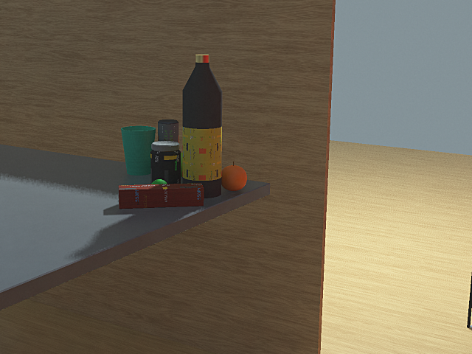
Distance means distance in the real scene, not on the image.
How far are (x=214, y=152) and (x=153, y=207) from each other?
188mm

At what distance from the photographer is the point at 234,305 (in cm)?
227.1

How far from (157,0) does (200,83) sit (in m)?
0.746

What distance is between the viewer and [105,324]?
254.2 cm

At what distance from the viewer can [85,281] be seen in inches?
101.68

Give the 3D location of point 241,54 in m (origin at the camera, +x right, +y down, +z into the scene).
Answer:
(0.016, -0.352, 2.095)

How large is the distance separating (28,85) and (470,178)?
10.908ft

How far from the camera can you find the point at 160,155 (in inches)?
64.96

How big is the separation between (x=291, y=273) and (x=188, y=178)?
2.171 ft

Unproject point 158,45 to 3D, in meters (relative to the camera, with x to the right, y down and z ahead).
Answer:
(-0.237, -0.405, 2.236)

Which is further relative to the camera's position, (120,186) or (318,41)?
(318,41)

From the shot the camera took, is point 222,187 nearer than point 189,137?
No

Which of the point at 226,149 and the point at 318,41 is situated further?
the point at 226,149

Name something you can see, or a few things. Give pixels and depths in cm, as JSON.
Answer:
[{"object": "cup", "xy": [138, 148], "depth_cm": 180.1}, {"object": "bottle", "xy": [202, 129], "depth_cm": 157.4}]

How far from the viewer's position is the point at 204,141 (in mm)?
1580

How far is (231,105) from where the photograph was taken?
7.032 ft

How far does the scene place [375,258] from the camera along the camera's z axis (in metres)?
3.278

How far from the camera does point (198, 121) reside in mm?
1570
